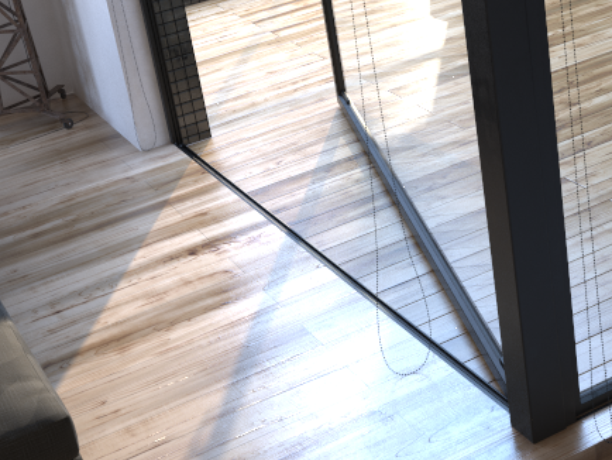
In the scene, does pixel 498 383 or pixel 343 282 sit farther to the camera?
pixel 343 282

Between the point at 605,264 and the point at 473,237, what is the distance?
1.37ft

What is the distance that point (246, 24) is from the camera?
21.9ft

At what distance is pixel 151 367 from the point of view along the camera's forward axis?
367cm

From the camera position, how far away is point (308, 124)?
524 centimetres

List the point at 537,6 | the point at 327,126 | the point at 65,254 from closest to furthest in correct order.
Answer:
the point at 537,6 → the point at 65,254 → the point at 327,126

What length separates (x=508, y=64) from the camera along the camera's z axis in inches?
104

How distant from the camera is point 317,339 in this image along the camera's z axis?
12.0 ft

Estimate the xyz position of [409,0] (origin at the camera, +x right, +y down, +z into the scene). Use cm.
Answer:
(29, -64, 345)

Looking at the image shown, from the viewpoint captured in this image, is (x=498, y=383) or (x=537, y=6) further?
(x=498, y=383)

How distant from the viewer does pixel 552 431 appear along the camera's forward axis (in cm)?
307

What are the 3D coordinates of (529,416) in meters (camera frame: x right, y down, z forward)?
(0.54, 0.45, 3.03)

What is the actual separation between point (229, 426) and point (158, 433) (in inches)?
7.5

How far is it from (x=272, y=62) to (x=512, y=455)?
3.35 m

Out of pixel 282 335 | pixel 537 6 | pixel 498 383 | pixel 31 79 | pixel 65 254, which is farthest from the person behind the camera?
pixel 31 79

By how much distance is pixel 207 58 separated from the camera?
6.25 m

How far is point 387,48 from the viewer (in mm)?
3972

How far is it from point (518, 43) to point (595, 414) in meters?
1.02

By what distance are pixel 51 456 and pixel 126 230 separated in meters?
1.71

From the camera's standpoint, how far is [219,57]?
20.5 ft

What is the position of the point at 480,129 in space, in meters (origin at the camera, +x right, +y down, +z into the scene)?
(0.39, -0.22, 2.77)

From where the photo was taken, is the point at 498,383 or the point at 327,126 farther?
the point at 327,126

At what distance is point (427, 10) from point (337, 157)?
169 centimetres
